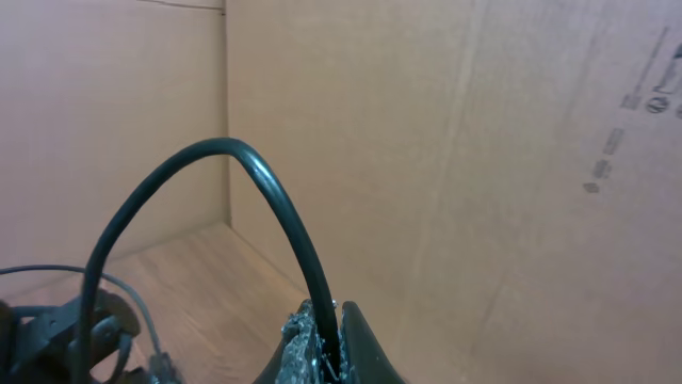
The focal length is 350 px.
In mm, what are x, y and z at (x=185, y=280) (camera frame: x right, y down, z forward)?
(-413, 244, 935)

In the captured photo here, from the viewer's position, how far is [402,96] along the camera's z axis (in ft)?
1.807

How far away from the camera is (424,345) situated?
0.658 metres

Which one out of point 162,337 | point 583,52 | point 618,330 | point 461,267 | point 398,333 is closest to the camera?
point 583,52

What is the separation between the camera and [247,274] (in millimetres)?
972

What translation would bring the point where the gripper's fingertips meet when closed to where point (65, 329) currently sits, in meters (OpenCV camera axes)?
(-0.268, 0.102, 0.242)

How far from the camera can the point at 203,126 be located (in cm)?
100.3

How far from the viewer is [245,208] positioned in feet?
3.485

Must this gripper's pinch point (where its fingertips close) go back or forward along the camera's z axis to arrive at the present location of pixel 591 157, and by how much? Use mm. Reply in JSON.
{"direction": "forward", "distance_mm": 295}

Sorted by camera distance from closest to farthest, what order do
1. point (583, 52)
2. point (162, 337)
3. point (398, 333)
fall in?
point (583, 52), point (398, 333), point (162, 337)

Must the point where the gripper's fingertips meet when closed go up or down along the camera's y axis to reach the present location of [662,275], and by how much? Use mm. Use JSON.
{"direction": "down", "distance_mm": 58}

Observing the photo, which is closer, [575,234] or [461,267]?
[575,234]

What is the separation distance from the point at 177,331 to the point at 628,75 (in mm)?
909

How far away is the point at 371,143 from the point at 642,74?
0.374 meters

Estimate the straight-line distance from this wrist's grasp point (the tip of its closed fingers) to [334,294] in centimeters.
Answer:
77.3

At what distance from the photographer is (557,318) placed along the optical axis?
0.464 m

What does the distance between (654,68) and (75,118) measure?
101.5 cm

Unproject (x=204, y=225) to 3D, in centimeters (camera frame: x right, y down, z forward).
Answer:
(-44.6, 11.8, 114.9)

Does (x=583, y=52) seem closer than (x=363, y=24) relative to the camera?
Yes

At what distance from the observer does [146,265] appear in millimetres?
974

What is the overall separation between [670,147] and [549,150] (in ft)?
0.352

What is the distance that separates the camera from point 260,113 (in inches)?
34.06

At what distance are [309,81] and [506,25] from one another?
389 millimetres

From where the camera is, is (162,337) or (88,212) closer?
(162,337)

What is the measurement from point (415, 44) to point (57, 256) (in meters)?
0.989

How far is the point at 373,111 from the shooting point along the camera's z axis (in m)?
0.601

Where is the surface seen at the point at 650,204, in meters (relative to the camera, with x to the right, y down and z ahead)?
(0.331, 0.015, 0.363)
